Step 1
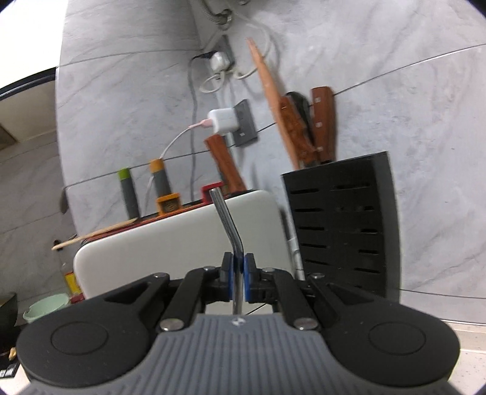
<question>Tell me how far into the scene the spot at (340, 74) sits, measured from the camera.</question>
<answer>26.5 cm</answer>
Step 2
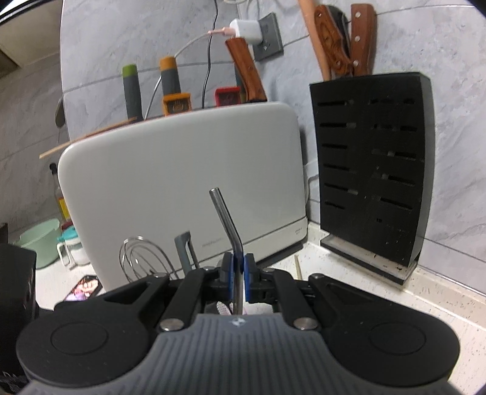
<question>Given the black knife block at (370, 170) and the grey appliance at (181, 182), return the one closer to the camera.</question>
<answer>the black knife block</answer>
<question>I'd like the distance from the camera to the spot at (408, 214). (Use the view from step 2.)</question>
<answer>20.8 cm</answer>
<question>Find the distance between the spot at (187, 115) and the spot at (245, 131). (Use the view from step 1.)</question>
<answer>15.1 cm</answer>
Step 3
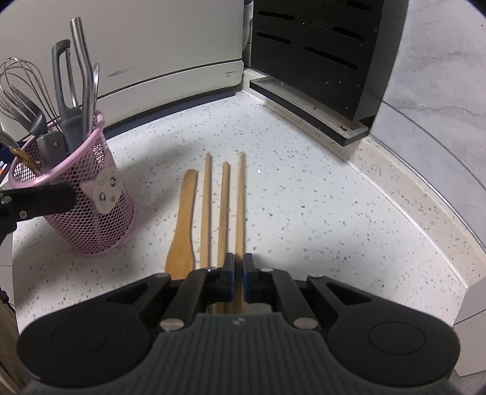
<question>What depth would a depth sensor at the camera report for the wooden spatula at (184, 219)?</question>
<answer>20.1 cm</answer>
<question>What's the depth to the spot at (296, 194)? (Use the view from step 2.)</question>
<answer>40.9 cm</answer>
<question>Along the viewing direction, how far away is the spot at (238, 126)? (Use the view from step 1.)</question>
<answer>49.0 cm</answer>
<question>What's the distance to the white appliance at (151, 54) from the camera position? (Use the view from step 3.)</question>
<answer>23.7 cm</answer>
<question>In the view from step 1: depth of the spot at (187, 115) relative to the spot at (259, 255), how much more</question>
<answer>9.0 cm</answer>
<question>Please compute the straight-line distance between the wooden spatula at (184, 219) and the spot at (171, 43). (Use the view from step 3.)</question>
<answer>23.7 cm</answer>
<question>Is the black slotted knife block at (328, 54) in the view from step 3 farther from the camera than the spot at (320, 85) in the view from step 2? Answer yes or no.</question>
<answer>no</answer>
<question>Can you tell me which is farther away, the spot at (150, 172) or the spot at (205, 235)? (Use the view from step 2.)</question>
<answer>the spot at (205, 235)</answer>
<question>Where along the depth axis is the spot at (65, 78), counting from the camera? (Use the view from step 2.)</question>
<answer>27.8 cm</answer>
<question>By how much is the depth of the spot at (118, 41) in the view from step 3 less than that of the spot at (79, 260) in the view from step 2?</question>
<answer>28.2 cm</answer>
